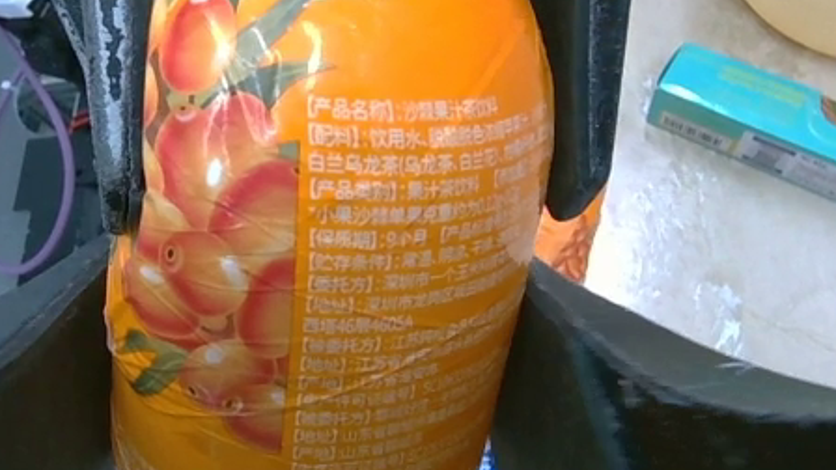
From the viewpoint of this photo, the teal box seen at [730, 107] is four hundred thirty-seven millimetres away.
With respect to the gripper tips, the lateral displacement of the teal box is two hundred fifty-two millimetres to the right.
Measured from the fingertips, the orange bottle seen at [320, 275] is sixty-eight millimetres away.
